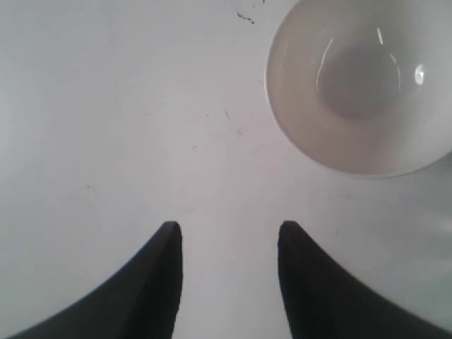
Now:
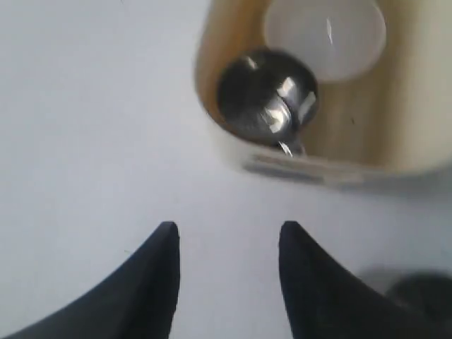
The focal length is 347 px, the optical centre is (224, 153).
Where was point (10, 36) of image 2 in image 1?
out of view
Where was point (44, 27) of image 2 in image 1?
out of view
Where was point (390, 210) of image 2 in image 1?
out of view
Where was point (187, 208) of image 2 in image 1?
out of view
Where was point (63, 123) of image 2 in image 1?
out of view
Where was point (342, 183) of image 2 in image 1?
out of view
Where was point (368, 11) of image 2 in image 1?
out of view
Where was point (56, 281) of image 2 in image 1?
[139, 37]
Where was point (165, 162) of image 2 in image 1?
out of view
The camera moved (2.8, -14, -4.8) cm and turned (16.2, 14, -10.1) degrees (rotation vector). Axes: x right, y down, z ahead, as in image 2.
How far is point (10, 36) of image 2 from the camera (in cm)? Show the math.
Match in image 1: out of view, so can't triangulate
Estimated depth: about 37.1 cm
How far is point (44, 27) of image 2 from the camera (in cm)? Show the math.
Match in image 1: out of view, so can't triangulate
Estimated depth: about 37.5 cm
